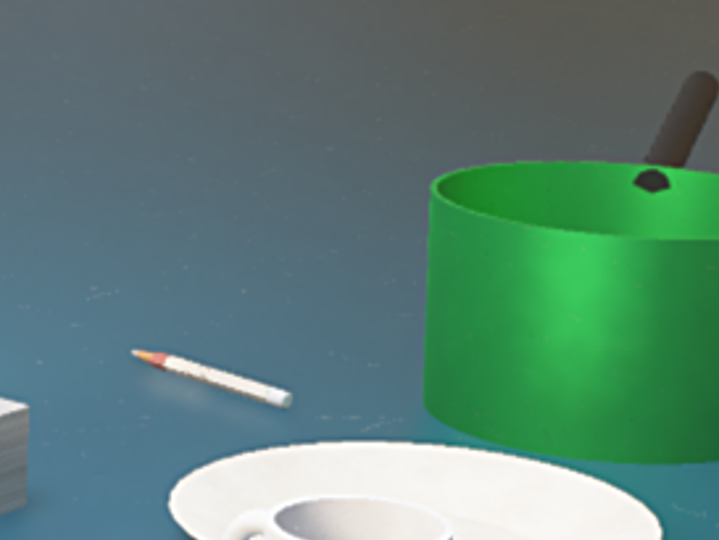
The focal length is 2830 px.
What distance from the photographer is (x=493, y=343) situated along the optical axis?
1.43m

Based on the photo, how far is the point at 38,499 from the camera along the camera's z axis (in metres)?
1.30

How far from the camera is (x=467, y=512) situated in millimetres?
1308

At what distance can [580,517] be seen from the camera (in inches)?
50.56

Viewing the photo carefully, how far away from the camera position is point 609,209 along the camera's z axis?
1.59 m

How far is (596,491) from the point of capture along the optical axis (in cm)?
130.0

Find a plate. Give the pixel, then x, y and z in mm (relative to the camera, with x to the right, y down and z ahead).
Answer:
[478, 491], at (55, 103, 1321)

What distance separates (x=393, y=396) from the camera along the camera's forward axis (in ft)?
4.98

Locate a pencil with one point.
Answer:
(217,380)
